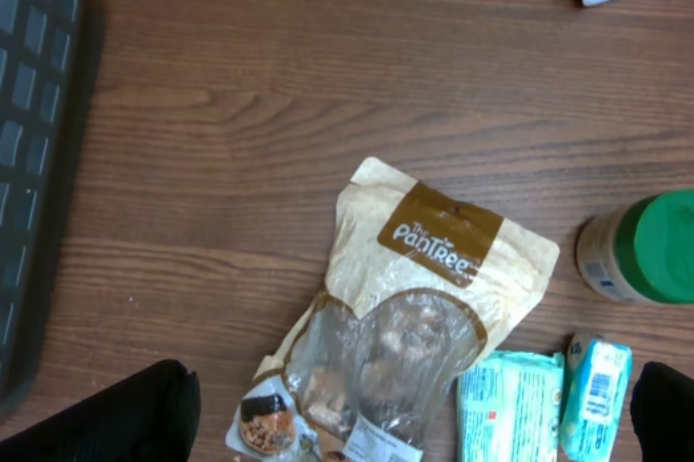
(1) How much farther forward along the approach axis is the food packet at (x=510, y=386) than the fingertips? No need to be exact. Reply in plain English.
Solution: The fingertips would draw level with the food packet at (x=510, y=386) after a forward move of 0.14 m.
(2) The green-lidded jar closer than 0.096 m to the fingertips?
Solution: No.
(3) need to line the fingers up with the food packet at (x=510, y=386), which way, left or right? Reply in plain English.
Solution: Relative to the gripper, the food packet at (x=510, y=386) is on the right.
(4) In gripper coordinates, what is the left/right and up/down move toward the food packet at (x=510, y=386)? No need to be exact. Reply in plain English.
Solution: To line the gripper up with the food packet at (x=510, y=386) in its own frame, it should move 0.07 m to the right and 0.15 m down.
